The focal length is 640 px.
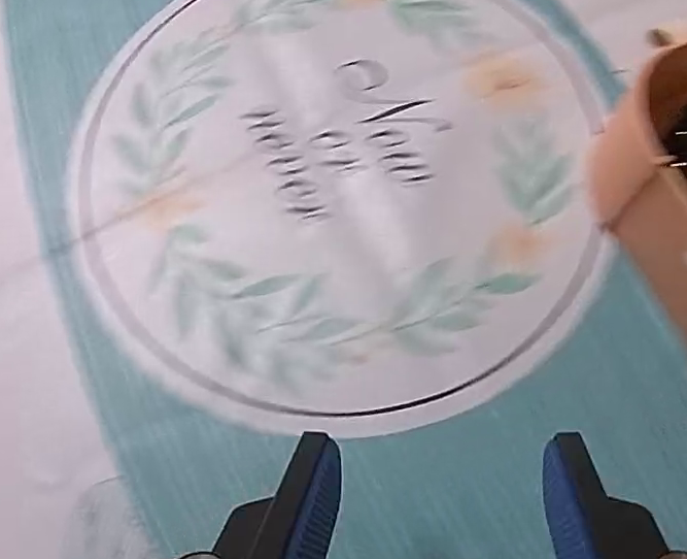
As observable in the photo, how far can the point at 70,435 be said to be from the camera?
0.192 m

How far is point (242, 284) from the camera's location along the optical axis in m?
0.207

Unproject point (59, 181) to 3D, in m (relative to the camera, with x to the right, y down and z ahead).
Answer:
(-0.109, -0.036, 0.221)

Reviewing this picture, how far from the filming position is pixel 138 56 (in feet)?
0.785

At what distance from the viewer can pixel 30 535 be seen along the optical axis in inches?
7.11

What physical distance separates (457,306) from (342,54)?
0.358 ft

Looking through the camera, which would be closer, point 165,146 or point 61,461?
point 61,461

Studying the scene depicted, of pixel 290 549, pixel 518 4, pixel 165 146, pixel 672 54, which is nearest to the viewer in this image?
pixel 290 549

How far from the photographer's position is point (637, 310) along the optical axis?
202 millimetres

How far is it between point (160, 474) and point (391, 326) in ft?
0.290

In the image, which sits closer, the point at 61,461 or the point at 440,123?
the point at 61,461

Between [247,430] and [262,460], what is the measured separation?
0.034 feet

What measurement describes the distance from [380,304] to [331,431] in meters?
0.044

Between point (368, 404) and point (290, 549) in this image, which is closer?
point (290, 549)

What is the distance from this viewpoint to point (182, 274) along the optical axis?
20.9cm

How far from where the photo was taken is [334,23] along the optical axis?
0.243 meters

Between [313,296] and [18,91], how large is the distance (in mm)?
158

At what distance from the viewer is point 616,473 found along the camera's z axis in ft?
0.604

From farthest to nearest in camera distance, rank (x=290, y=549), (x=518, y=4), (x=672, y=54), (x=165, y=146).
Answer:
(x=518, y=4) → (x=165, y=146) → (x=672, y=54) → (x=290, y=549)

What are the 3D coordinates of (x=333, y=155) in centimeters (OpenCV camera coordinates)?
(-0.4, -4.4, 22.2)

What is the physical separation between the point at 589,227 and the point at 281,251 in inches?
4.25

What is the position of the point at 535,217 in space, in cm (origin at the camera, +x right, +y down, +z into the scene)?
(6.7, -2.2, 21.4)

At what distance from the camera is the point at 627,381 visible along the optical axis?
194 mm
